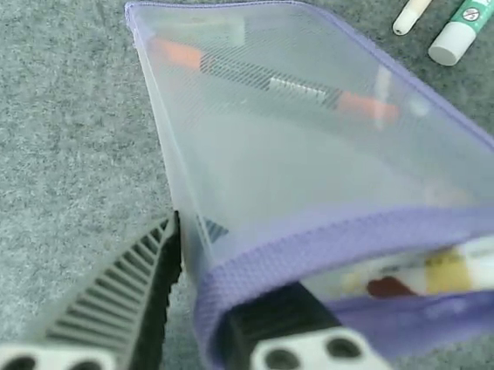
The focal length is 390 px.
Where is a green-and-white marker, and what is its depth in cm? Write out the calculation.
Pixel: (457, 34)
Edge pixels: (459, 8), (483, 26)
Size in pixels = √((483 − 459)² + (26 − 8)²) = 30 px
Actual size ≈ 2.0 cm
Distance = focal length × actual size / size in pixels = 390 × 2.0 / 30 = 26.0 cm
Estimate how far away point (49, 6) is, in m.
0.254
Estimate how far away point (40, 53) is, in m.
0.254
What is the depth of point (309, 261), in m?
0.084
